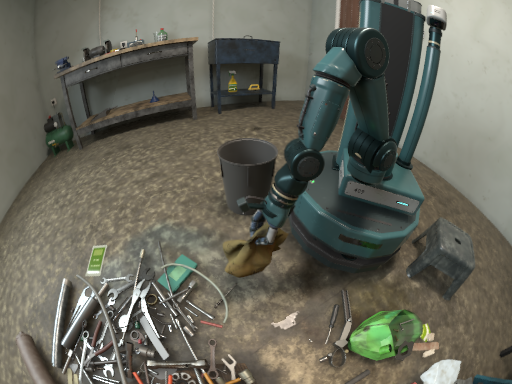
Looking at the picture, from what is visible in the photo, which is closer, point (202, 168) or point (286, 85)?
point (202, 168)

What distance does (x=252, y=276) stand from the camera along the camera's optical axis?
2.033 feet

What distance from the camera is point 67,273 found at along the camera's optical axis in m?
0.503

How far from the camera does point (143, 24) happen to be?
138.0 centimetres

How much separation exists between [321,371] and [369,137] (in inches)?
24.65

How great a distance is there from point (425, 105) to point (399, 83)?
0.382 feet

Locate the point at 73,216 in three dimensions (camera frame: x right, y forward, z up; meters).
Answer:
(-1.042, 0.758, -0.140)

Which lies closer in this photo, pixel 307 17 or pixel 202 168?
pixel 202 168

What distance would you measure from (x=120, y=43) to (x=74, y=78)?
2.451ft

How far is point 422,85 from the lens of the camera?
1.316ft

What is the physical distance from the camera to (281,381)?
344mm

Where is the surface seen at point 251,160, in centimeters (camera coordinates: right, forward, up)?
(-2.1, 90.6, 14.8)

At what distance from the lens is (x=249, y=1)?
1647 mm

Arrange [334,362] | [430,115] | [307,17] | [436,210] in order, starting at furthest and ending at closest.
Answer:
[307,17] → [430,115] → [436,210] → [334,362]

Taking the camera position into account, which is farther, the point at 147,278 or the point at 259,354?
the point at 147,278

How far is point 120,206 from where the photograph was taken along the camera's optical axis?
0.852 m

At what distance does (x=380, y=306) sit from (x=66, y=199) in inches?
69.86

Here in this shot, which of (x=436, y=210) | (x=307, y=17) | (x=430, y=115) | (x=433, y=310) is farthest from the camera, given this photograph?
(x=307, y=17)

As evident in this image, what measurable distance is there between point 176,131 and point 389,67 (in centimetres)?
170.2

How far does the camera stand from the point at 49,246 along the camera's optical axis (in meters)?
0.574

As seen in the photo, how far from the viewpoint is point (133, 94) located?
1.861 meters

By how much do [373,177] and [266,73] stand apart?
8.555 ft

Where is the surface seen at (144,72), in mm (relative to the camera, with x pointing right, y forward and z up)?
(-1343, 1765, 1439)
